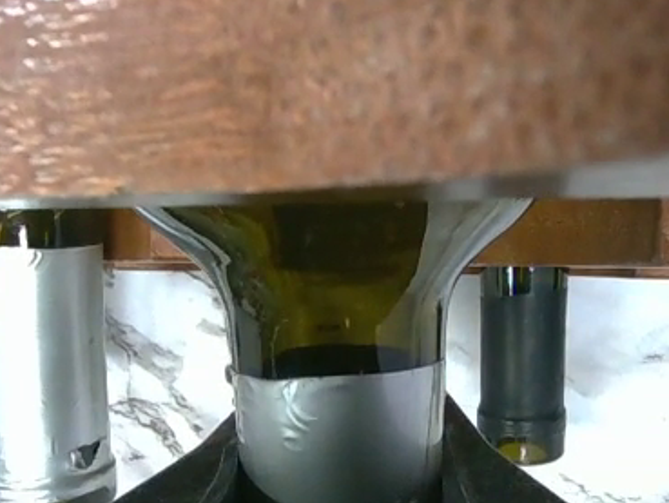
the wavy rail at pixel (383,24) → point (392,358) length = 5 cm
nearest to cam (the wavy rail at pixel (383,24)|point (98,380)) = The wavy rail at pixel (383,24)
viewer distance to point (617,478) = 25 cm
point (401,394) z distance from camera = 10 cm
farther from lens, point (570,33) or point (392,262) = Point (392,262)
